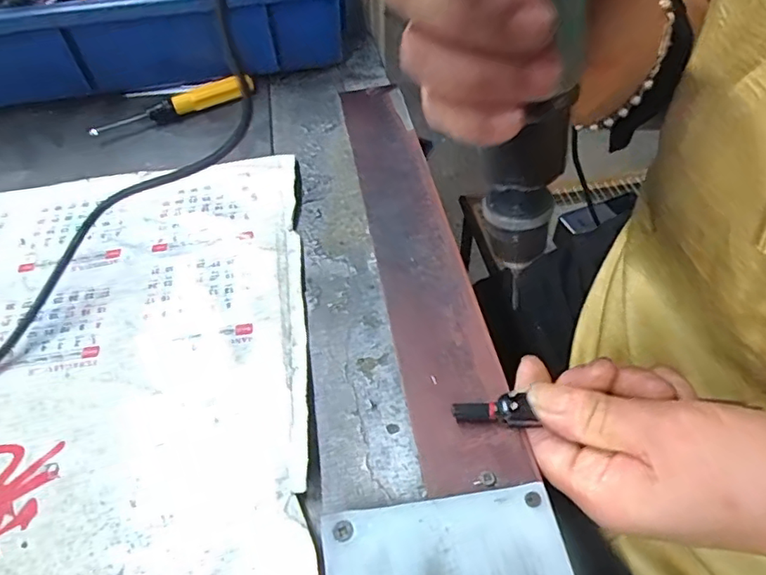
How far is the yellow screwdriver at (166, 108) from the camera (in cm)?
42.1
